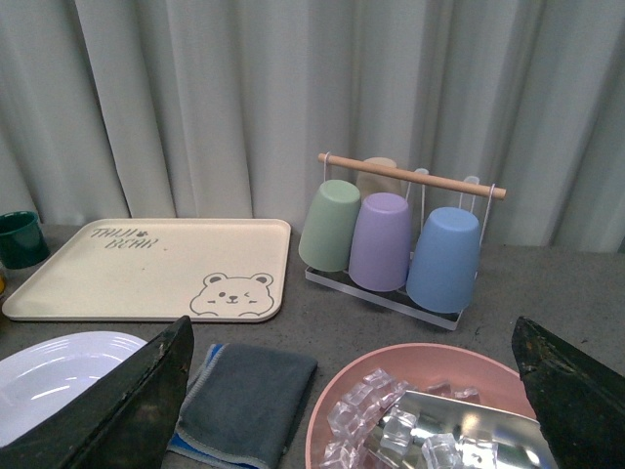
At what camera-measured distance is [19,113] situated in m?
0.65

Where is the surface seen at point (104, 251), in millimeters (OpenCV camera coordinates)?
(-353, 21, 657)

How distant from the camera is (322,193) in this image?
486 mm

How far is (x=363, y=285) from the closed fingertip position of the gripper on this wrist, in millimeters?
395

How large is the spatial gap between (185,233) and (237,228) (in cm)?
9.5

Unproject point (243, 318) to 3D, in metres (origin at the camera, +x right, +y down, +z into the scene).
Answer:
(-0.091, 0.103, 0.511)

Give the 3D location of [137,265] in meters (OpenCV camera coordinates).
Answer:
(-0.282, 0.042, 0.621)

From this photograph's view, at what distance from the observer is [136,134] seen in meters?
0.62

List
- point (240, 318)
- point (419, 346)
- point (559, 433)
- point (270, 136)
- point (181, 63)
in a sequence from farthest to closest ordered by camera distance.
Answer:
point (270, 136)
point (181, 63)
point (240, 318)
point (419, 346)
point (559, 433)

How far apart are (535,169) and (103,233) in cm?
76.5

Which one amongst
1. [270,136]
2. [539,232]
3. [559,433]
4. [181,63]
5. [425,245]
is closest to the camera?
[559,433]

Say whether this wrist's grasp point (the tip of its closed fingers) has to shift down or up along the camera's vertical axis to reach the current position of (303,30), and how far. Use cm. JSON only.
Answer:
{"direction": "up", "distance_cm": 31.2}

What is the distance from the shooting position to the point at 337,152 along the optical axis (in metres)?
0.64

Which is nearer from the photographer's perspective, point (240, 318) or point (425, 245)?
point (425, 245)

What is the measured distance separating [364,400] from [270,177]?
1.483 feet

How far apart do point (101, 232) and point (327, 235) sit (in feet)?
1.51

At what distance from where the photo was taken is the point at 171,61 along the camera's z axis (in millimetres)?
585

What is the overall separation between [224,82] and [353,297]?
1.225ft

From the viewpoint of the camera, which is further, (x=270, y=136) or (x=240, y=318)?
(x=270, y=136)

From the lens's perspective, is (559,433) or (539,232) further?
(539,232)

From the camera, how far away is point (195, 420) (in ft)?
1.22

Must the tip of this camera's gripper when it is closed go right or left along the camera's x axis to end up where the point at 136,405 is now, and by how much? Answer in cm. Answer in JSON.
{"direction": "left", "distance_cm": 4.1}

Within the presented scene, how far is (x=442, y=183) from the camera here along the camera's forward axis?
0.49 metres

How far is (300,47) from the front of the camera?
1.803 ft

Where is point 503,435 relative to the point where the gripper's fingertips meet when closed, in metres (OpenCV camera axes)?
(0.131, 0.121, 0.181)

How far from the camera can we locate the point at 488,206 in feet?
1.50

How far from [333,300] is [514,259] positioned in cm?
33.0
